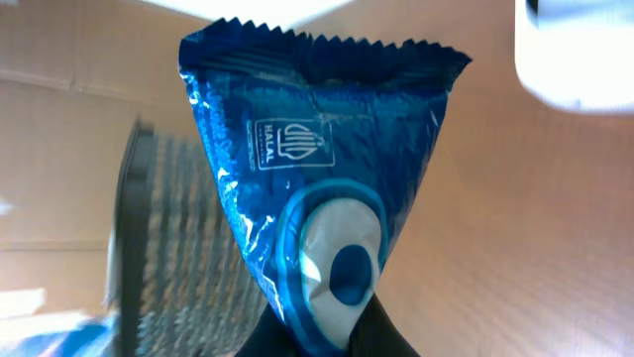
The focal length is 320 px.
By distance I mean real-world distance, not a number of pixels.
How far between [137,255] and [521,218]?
0.447 m

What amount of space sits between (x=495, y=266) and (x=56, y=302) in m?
0.983

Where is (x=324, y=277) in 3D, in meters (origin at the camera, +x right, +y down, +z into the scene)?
(0.002, 0.019, 0.062)

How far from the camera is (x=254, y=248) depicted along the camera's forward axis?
0.067m

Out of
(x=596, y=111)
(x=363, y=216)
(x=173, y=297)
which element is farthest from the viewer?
(x=173, y=297)

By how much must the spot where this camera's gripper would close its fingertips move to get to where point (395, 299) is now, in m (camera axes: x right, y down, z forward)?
(0.085, 0.093, 0.239)

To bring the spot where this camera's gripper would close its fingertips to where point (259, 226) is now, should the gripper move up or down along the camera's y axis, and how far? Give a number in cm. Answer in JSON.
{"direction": "up", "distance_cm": 2.5}

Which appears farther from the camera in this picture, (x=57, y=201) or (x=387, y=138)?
(x=57, y=201)

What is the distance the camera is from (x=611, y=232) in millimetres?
178

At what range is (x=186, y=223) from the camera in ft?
1.476

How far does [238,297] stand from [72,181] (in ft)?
1.743

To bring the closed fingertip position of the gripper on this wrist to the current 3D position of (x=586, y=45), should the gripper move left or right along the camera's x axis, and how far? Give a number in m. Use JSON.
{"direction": "right", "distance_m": 0.121}

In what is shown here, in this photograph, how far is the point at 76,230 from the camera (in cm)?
76.5

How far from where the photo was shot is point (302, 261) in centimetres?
6.3

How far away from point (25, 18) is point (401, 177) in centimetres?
87.3

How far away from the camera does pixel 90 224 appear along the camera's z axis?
2.537 ft

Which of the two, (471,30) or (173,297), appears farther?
(173,297)

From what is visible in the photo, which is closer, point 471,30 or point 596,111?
point 596,111

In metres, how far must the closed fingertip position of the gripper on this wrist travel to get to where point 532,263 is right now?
0.191

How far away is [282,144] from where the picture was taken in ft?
0.231

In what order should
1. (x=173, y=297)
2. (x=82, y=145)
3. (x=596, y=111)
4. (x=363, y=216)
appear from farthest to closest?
(x=82, y=145), (x=173, y=297), (x=596, y=111), (x=363, y=216)

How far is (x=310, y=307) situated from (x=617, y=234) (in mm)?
203

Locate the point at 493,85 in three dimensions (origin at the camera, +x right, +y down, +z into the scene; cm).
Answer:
(14.0, -7.1, 24.8)

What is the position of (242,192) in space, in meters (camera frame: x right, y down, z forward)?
(-0.015, 0.003, 0.068)

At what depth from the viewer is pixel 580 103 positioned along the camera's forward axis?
19.4 centimetres

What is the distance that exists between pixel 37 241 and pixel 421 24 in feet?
2.993

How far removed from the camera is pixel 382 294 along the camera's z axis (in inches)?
13.95
